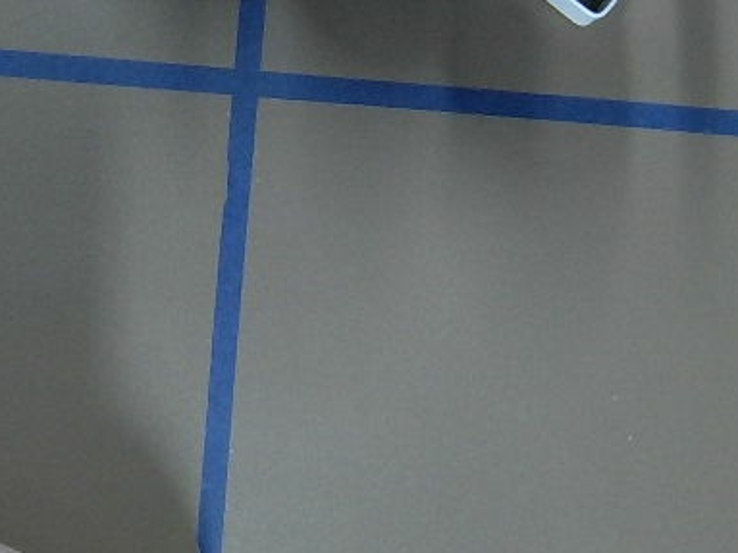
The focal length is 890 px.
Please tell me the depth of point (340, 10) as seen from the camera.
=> 34.3 centimeters from the camera.
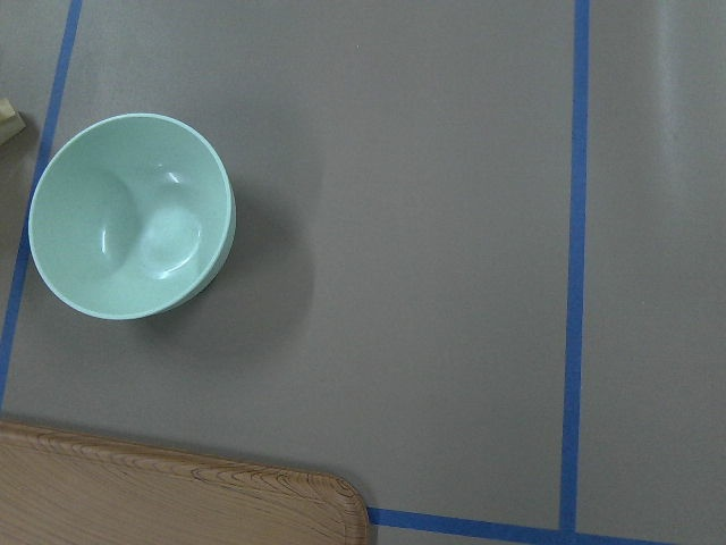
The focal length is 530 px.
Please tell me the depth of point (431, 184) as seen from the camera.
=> 37.7 centimeters from the camera.
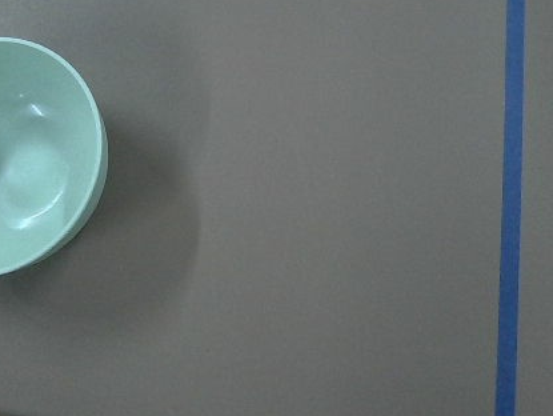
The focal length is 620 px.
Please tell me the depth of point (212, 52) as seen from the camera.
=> 39.2 centimeters from the camera.
